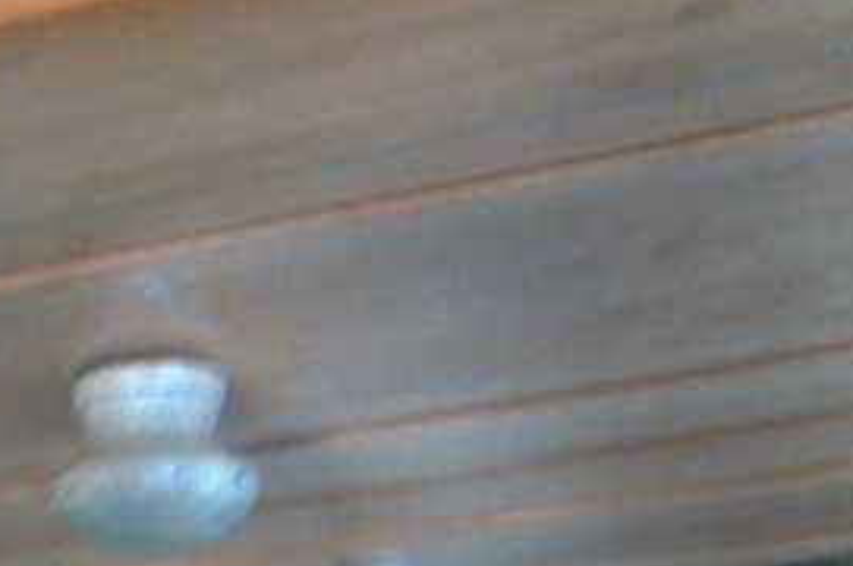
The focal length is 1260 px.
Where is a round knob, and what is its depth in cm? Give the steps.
Position in the image: (155, 485)
Opposite edges: (155, 360), (155, 551)
Apparent size = 551 − 360 = 191 px
Real size ≈ 2.2 cm
Distance from the camera = focal length × real size ÷ apparent size = 1260 × 2.2 ÷ 191 = 14.5 cm
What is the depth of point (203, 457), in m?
0.143
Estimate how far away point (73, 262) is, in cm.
12.8
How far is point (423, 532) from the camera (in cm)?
25.2
